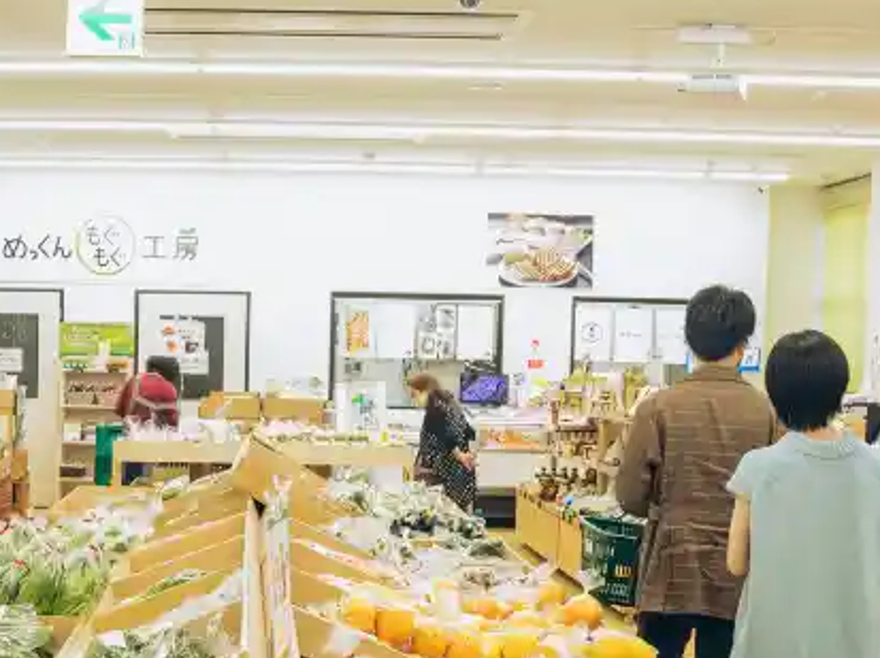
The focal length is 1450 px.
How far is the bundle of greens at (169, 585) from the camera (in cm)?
428.5
